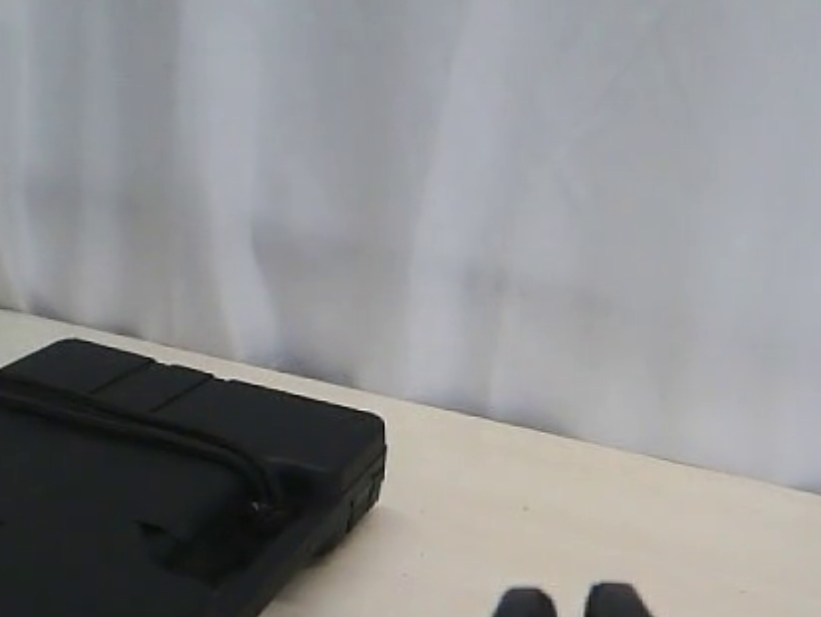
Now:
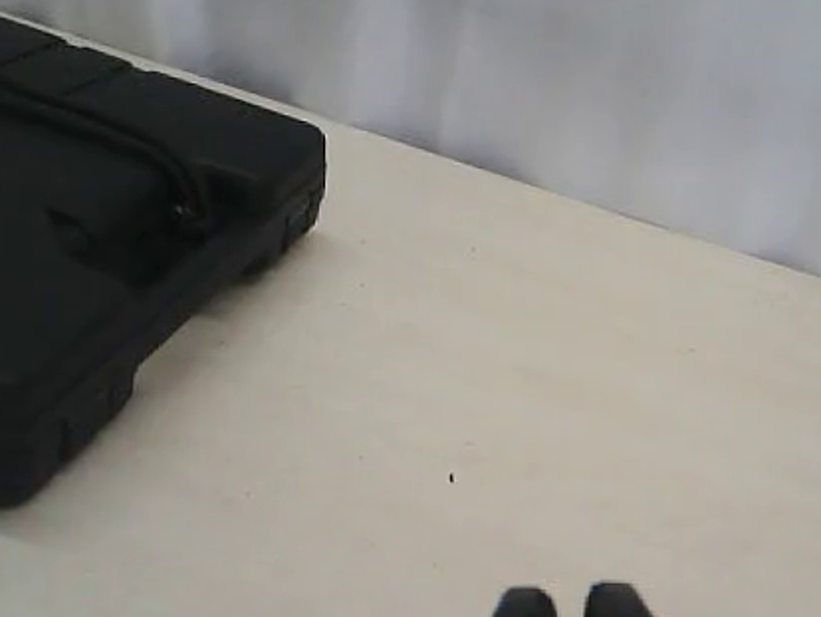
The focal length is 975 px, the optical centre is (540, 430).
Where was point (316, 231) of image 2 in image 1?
[378, 506]
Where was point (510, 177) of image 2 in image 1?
[556, 433]
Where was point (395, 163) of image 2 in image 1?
[449, 431]
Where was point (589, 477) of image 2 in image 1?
out of view
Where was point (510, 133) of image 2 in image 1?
[553, 395]
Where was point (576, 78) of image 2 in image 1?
[609, 343]
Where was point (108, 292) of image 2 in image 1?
[193, 596]
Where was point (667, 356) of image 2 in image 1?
[720, 599]
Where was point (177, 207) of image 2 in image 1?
[254, 504]
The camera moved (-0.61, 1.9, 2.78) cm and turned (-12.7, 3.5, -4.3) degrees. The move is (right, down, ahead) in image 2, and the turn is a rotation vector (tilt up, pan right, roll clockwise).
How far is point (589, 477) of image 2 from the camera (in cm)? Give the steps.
In image 1: out of view, so can't triangulate
Depth ≈ 45.5 cm
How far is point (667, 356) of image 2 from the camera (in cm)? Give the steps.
In image 1: (720, 599)
Lens distortion: small
Without the rotation = (720, 599) rotated by (12.7, -3.5, 4.3) degrees = (652, 391)
Parallax in y = 391 - 356 = 35 px
Pixels from centre = 391 - 430 = -39 px
Depth = (focal length * move down - pixels from centre * move ahead) / parallax = (975 * 1.9 - (-39) * 2.78) / 35 = (1852.5 - (-108.42)) / 35 = 1960.92 / 35 = 56.0 cm
